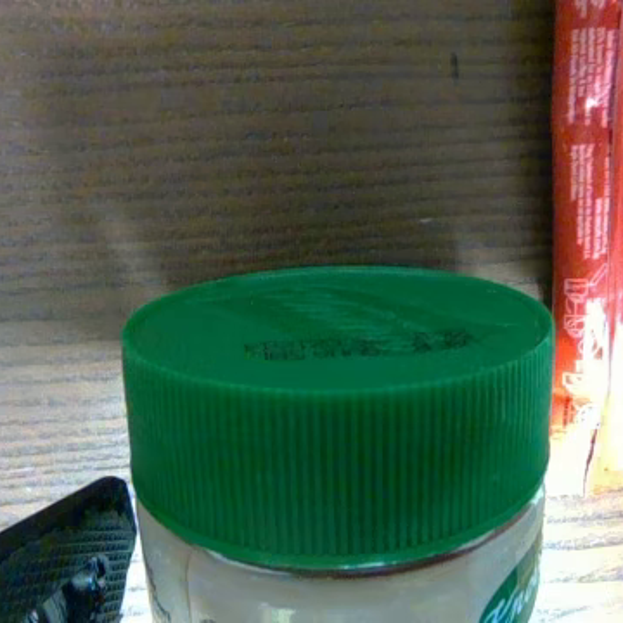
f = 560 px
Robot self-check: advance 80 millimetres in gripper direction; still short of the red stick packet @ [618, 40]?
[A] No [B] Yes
A
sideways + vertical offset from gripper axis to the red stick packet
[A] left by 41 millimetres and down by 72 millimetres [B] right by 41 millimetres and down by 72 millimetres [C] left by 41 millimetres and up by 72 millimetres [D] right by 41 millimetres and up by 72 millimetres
D
